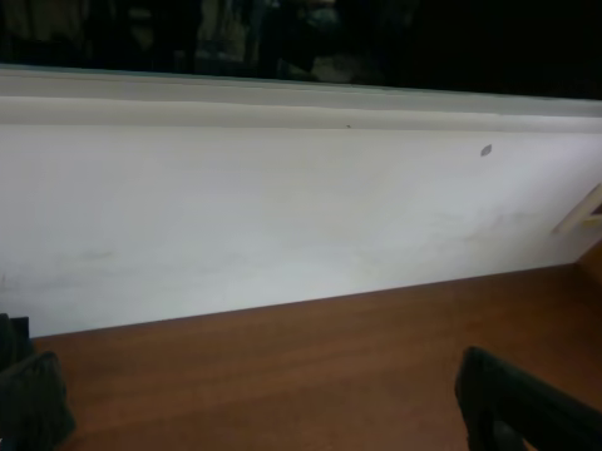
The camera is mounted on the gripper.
Depth estimate for the white wall at (236, 214), please.
=> 52.8 centimetres
For this image, determine the depth of the point at (191, 107).
=> 40.1 centimetres
Tell me the distance from the camera to the point at (571, 336).
=> 86.8 centimetres
